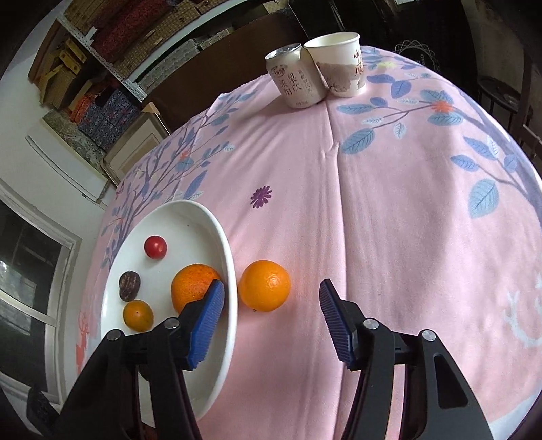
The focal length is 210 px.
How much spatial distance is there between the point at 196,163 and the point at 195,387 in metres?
0.317

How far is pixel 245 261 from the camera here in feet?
0.599

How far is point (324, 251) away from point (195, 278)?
0.095 meters

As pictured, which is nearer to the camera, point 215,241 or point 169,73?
point 215,241

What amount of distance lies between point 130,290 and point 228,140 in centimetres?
26.4

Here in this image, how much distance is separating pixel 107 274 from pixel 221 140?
352 millimetres

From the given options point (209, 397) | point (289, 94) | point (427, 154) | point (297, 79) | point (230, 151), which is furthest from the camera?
point (230, 151)

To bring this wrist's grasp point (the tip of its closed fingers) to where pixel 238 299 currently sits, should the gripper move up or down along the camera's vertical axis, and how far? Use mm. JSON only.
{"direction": "down", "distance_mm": 20}

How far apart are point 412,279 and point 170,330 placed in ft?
0.445

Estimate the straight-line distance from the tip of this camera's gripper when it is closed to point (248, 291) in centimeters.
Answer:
1.8

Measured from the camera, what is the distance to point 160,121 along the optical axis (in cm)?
91.0

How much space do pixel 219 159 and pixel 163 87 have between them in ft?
3.227

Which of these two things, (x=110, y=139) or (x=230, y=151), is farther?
(x=110, y=139)

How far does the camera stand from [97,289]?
324 mm

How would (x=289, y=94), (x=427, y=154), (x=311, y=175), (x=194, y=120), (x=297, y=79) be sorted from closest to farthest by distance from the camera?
1. (x=427, y=154)
2. (x=311, y=175)
3. (x=297, y=79)
4. (x=289, y=94)
5. (x=194, y=120)

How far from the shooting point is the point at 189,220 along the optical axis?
0.709ft

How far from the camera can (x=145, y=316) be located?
177 millimetres

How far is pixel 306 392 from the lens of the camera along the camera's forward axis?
108 millimetres

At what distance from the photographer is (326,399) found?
9.9 cm

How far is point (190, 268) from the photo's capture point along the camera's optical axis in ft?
0.468

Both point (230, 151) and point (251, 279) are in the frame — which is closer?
point (251, 279)

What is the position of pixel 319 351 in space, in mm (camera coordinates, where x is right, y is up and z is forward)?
(31, -80, 119)

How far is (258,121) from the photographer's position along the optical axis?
0.290 metres

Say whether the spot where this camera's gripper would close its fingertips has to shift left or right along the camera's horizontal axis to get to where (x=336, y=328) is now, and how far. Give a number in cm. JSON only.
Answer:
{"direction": "right", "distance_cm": 2.6}

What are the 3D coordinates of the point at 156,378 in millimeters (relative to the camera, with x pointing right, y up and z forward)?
(-38, -48, 47)

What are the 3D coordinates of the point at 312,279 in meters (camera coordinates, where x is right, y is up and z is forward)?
(0.029, -0.035, 0.146)

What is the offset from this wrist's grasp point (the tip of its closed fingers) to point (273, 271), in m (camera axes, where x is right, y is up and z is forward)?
(0.000, 0.010, 0.007)
